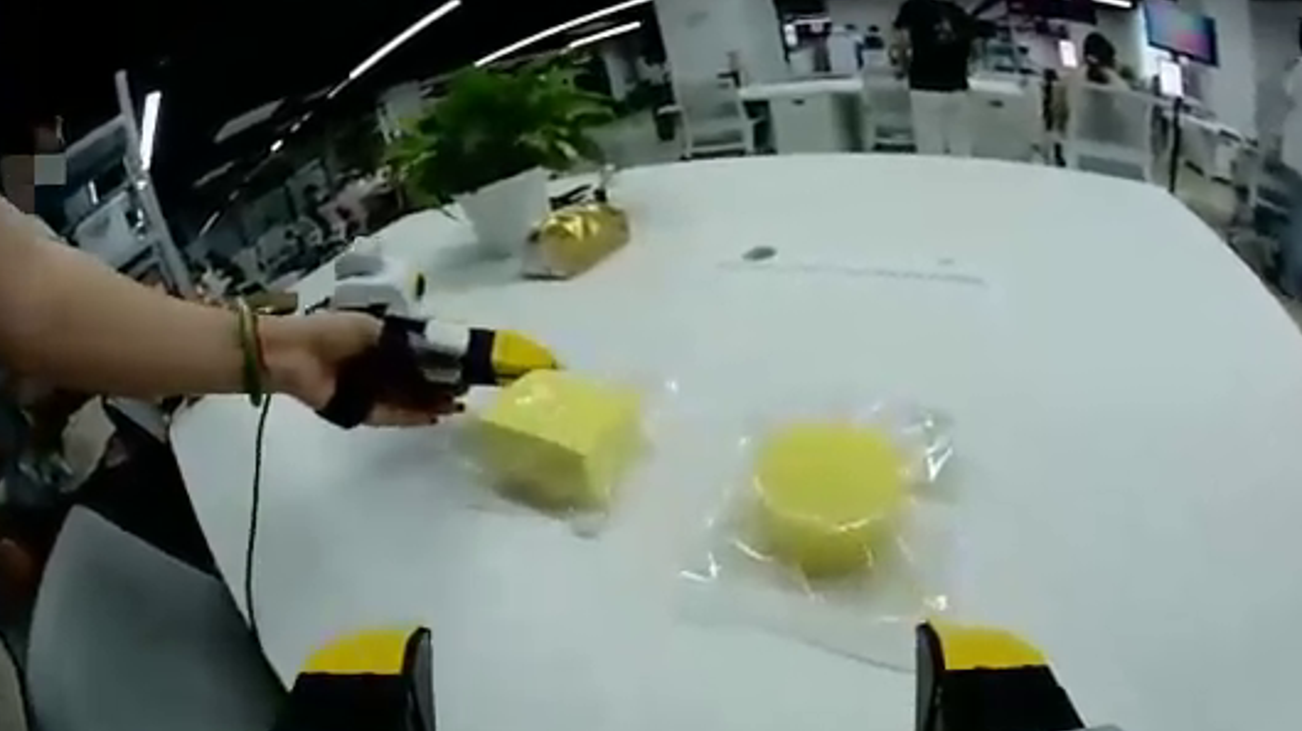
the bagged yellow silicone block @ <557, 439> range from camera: 0.303 metres
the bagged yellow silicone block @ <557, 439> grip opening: 0.112 metres
